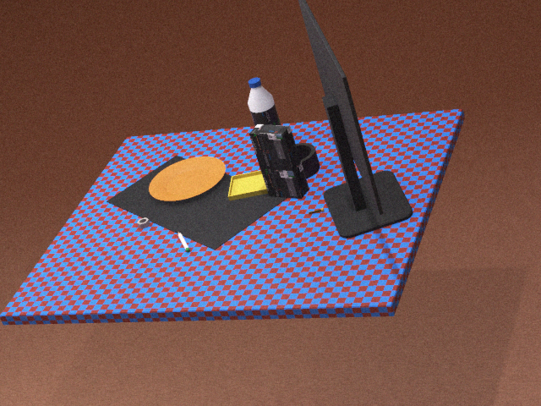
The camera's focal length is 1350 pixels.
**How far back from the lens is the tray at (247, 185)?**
about 3.26 meters

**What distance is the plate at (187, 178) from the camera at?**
about 3.36 meters

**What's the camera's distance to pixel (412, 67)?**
about 4.93 meters

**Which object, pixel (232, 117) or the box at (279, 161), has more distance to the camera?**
pixel (232, 117)

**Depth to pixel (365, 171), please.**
about 2.76 meters

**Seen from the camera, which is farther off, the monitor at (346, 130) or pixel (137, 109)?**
pixel (137, 109)

